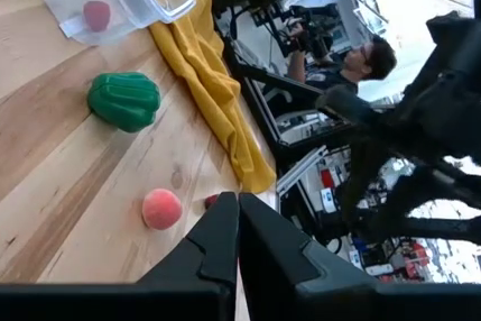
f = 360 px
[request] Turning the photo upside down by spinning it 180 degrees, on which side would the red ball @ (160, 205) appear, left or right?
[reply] Right.
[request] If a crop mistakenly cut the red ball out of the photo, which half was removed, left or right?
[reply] Left.
